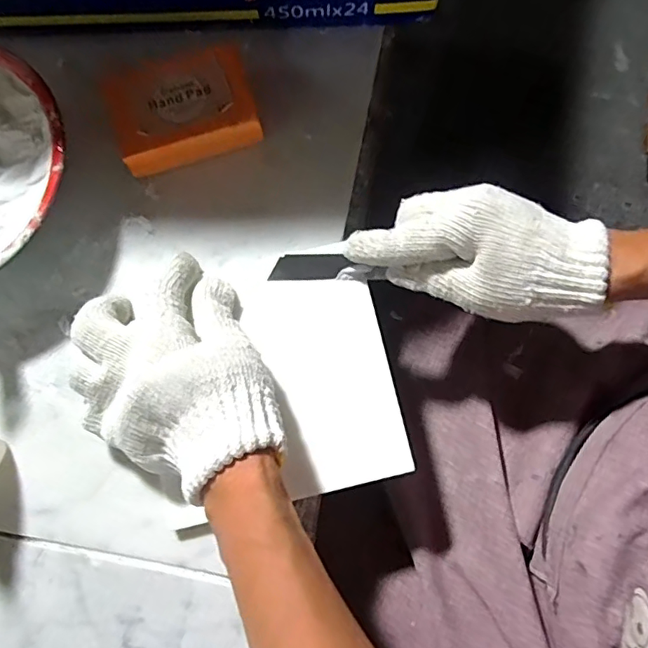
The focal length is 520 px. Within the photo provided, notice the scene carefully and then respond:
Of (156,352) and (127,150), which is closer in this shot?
(156,352)

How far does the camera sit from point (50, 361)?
339mm

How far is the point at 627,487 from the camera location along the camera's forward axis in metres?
0.291

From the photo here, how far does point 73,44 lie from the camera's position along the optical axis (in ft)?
1.221

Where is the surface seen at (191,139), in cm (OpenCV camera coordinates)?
(-8.6, -11.9, 33.8)

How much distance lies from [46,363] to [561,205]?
1173mm

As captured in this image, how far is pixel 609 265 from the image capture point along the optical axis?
27.9 centimetres

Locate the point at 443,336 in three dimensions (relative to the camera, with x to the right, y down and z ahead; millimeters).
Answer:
(100, 11, 438)

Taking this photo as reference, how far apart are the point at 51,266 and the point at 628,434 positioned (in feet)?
1.250

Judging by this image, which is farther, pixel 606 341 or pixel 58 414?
pixel 606 341

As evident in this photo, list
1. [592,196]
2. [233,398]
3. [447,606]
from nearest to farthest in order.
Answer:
[233,398] < [447,606] < [592,196]

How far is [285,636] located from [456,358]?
0.260 m

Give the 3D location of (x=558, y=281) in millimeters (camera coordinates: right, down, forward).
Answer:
(127, -23, 282)

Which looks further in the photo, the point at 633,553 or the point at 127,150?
the point at 127,150

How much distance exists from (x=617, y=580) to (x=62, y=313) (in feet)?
1.199

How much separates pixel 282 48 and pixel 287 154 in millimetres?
79

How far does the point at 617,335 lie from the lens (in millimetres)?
390

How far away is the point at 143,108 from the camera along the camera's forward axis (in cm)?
33.8

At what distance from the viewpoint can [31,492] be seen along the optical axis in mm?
325

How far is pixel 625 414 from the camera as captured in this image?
0.332 m

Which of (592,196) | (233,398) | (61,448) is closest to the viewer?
(233,398)

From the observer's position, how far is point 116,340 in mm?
289

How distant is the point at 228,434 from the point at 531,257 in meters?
0.186
